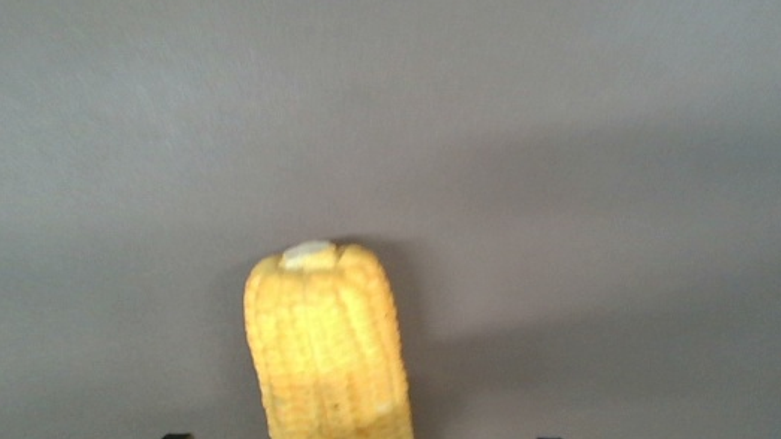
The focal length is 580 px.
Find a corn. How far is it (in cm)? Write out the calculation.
Pixel: (320, 302)
Edge pixels: (270, 434), (410, 412)
Apparent size = √((410 − 270)² + (434 − 412)²) = 142 px
Physical size ≈ 4.7 cm
Depth = focal length × physical size ÷ apparent size = 580 × 4.7 ÷ 142 = 19.2 cm
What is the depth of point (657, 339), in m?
0.222
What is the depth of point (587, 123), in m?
0.207
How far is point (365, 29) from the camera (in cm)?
20.1
